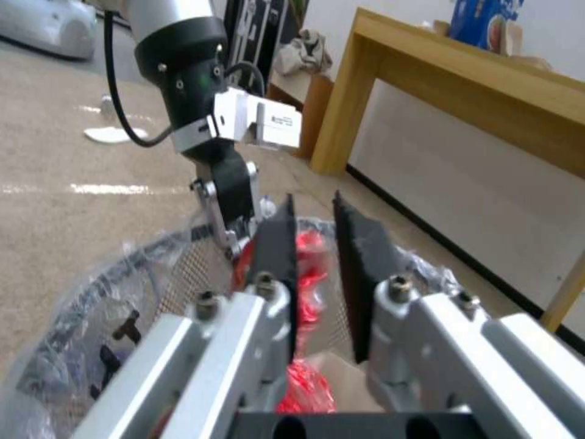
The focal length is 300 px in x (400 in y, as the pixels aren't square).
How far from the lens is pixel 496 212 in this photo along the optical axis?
1627 millimetres

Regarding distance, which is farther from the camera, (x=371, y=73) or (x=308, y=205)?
(x=371, y=73)

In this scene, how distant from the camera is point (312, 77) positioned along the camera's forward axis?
1.88m

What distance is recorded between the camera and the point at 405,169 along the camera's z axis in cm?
196.0

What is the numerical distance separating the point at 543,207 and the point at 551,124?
1.048 ft

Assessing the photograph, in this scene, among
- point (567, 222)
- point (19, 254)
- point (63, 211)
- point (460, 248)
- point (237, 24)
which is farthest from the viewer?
point (237, 24)

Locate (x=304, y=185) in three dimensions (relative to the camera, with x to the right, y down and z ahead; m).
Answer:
(0.068, -0.145, 1.687)

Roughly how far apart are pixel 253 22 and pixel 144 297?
3170mm

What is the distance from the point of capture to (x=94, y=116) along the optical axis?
132.3 cm

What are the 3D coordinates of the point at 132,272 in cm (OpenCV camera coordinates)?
(-10.3, 2.6, 18.9)

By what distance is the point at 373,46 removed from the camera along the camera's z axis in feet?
6.09

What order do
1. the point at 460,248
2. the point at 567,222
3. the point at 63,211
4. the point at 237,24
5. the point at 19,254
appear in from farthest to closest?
the point at 237,24, the point at 460,248, the point at 567,222, the point at 63,211, the point at 19,254

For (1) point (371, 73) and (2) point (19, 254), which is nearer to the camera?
(2) point (19, 254)

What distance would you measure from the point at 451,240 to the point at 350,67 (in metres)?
0.99

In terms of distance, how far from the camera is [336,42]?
2.36m

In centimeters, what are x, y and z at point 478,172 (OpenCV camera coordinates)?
(105.3, -19.6, 167.4)

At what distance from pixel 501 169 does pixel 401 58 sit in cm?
75.7

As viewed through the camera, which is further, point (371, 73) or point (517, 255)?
point (371, 73)

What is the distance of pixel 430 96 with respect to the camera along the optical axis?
178.7cm

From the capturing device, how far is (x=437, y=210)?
1.84 metres

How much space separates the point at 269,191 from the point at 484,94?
3.875ft

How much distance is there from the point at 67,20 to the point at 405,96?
81.66 inches

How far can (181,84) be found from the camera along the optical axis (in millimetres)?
218
